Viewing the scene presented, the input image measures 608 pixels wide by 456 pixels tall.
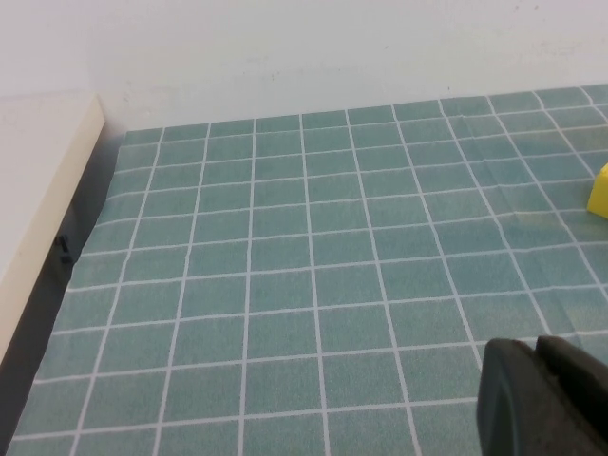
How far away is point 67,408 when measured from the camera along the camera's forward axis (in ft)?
1.165

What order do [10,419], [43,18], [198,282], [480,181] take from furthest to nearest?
1. [43,18]
2. [480,181]
3. [198,282]
4. [10,419]

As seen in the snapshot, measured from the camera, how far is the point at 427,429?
324mm

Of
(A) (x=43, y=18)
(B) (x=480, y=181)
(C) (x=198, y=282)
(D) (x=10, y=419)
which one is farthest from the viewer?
(A) (x=43, y=18)

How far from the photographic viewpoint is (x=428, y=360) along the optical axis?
360 mm

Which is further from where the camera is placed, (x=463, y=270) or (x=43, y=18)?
(x=43, y=18)

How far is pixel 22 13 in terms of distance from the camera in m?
0.547

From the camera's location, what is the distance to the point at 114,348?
0.388m

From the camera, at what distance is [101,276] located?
444 mm

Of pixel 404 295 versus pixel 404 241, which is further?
pixel 404 241

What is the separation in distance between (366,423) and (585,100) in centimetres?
44.1

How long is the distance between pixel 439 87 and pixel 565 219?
9.00 inches

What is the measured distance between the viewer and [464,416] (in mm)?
329

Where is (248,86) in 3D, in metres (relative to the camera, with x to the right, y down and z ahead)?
(-0.060, -0.154, 0.605)

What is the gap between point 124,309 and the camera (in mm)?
416

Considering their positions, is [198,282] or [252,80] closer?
[198,282]

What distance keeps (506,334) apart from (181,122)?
41.0cm

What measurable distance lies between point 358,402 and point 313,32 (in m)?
0.379

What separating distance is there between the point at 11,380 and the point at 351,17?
431mm

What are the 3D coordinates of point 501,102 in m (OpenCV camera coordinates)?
(0.205, -0.138, 0.609)

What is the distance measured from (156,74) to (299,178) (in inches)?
7.63

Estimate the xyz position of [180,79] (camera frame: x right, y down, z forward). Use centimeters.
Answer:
(-12.9, -15.9, 59.6)

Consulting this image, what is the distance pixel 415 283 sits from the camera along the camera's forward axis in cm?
41.2
